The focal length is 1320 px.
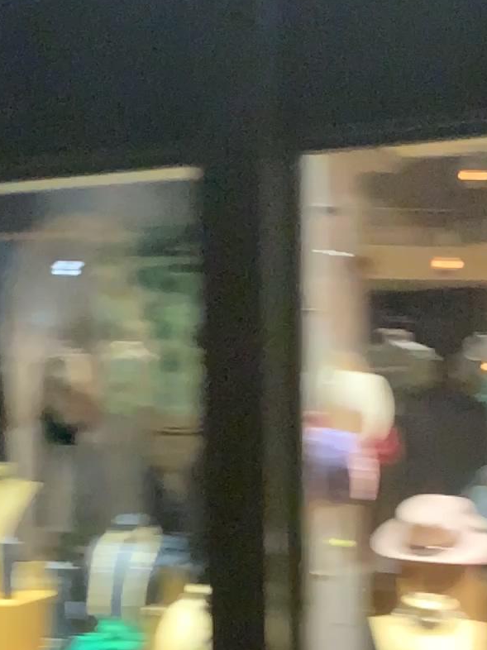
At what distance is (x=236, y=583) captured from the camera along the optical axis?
11.0 feet

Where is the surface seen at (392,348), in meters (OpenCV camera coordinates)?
(0.43, 0.07, 3.88)

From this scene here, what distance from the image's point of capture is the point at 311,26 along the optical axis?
11.0ft

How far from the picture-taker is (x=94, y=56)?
11.9ft

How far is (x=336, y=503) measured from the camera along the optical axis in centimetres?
344

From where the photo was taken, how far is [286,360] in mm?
3278

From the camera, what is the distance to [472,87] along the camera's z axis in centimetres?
322

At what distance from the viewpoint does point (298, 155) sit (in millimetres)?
3330

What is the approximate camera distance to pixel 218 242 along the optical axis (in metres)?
3.36

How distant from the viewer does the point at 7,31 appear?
3739 millimetres
